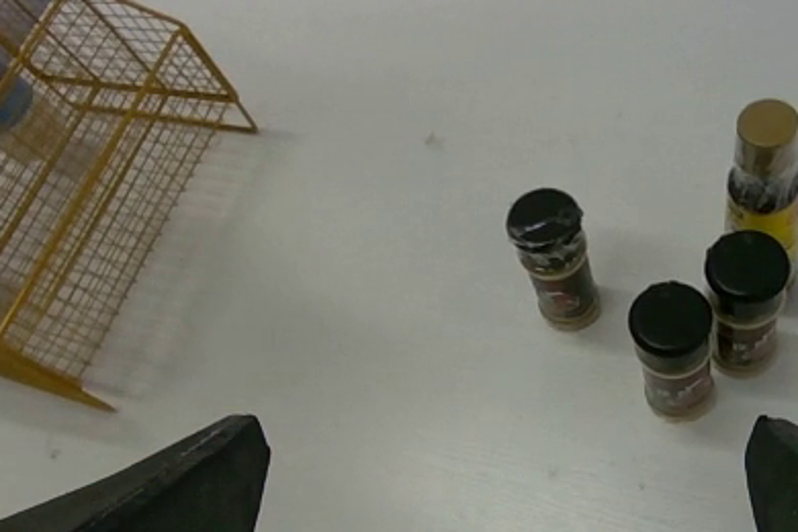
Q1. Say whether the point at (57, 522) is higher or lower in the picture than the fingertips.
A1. lower

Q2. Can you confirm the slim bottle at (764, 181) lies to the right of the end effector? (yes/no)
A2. yes

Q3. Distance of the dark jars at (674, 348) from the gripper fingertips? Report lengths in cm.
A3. 25.2

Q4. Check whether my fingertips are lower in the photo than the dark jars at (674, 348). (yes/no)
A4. yes

